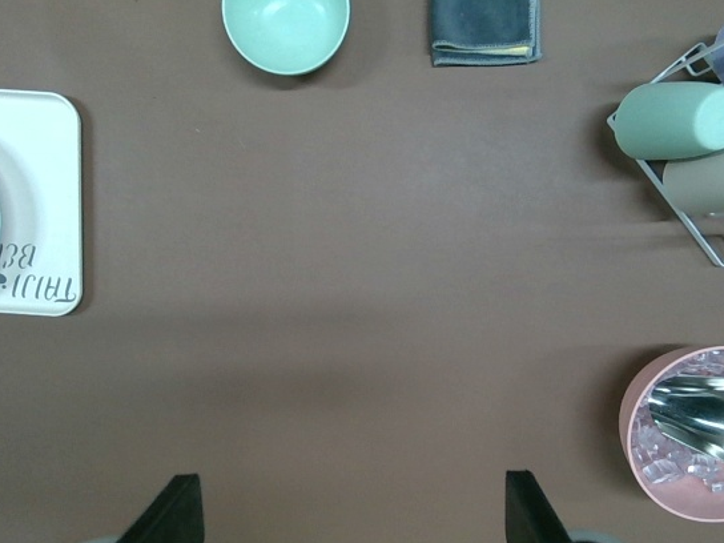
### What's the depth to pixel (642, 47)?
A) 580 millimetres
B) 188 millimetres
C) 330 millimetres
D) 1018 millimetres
A

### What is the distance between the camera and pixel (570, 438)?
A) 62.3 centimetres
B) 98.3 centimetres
A

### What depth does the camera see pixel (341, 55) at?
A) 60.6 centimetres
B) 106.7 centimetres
A

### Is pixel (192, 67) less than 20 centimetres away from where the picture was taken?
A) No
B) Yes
A

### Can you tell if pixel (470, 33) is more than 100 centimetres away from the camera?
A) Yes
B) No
B

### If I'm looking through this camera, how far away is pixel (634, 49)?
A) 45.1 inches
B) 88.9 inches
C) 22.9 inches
C

